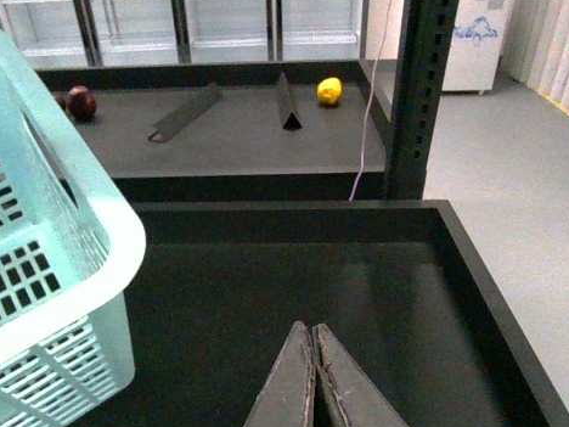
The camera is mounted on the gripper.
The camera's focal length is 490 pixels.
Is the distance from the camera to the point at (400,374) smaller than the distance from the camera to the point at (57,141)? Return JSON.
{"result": false}
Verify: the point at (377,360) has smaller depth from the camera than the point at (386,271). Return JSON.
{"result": true}
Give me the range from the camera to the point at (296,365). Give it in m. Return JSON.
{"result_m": 0.082}
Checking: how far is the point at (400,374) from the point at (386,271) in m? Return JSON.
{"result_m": 0.198}
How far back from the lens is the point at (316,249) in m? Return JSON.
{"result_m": 0.804}
